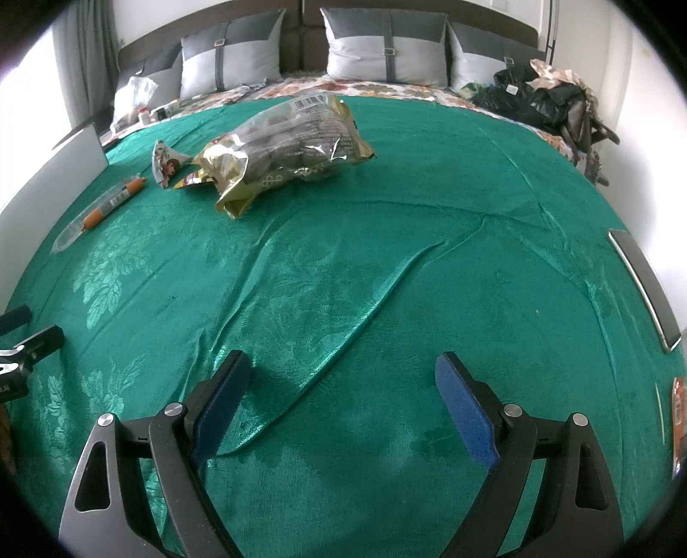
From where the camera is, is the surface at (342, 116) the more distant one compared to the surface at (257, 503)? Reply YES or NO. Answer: YES
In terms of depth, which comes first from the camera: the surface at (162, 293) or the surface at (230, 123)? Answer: the surface at (162, 293)
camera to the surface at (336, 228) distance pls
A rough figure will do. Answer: 17 centimeters
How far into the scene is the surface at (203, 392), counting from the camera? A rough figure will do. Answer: 8 centimeters
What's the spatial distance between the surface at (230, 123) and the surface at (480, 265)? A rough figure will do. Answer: 41 centimeters
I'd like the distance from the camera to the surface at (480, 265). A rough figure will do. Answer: 15 centimeters
